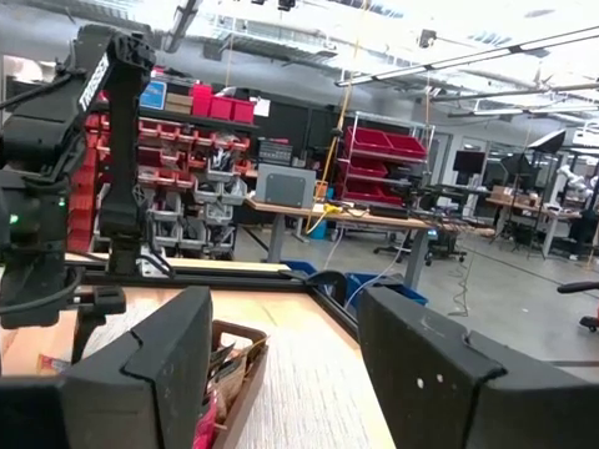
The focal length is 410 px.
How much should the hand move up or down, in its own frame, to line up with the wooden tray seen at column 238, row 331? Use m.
0.243 metres down
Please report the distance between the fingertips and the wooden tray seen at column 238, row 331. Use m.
0.411 metres
